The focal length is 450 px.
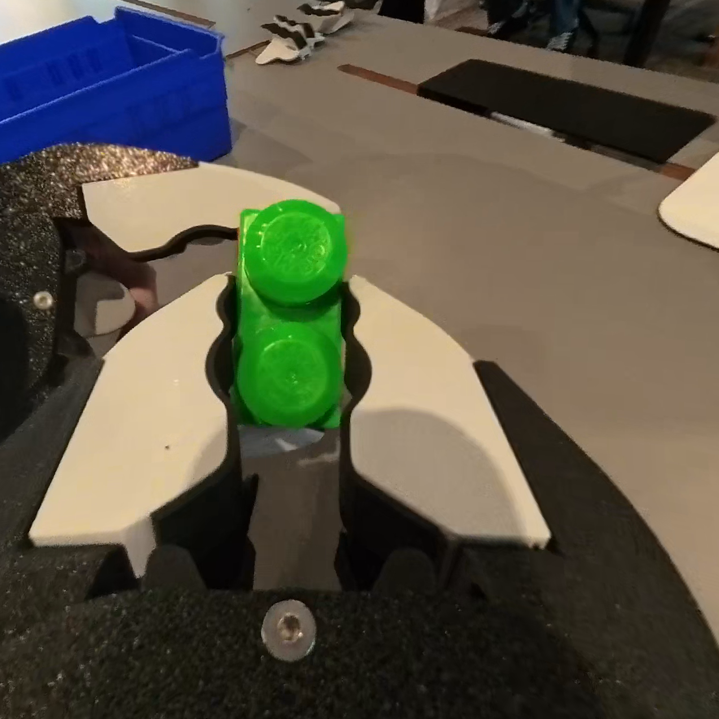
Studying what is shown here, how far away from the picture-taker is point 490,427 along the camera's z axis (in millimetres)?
83

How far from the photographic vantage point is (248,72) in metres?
0.552

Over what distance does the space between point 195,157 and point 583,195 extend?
0.332 m

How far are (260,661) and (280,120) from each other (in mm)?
514

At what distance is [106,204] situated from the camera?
13.9cm

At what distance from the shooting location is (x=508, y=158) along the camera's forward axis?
1.316 ft

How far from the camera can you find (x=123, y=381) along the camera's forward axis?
0.082 meters

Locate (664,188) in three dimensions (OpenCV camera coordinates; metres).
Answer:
(0.222, -0.130, 0.369)

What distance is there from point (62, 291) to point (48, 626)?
12.2 cm

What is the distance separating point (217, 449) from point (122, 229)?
10.8 centimetres

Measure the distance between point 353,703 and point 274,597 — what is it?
12mm

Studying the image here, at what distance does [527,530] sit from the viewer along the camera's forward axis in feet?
0.226

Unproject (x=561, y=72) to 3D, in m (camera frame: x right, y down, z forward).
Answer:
(0.212, -0.312, 0.502)

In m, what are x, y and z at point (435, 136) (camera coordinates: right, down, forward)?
(0.068, -0.214, 0.430)

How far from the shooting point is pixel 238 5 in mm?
735

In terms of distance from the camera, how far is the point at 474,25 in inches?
98.79

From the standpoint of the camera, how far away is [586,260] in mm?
323
